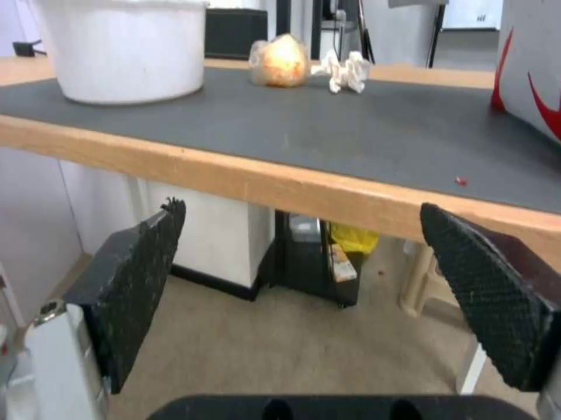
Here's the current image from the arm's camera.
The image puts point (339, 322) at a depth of 1186 millimetres.
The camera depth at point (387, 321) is 1193 millimetres.
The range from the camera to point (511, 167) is 231 millimetres.
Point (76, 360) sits 64 millimetres from the camera.
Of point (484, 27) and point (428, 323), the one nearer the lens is point (428, 323).
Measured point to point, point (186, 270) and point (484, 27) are 2667 millimetres apart.
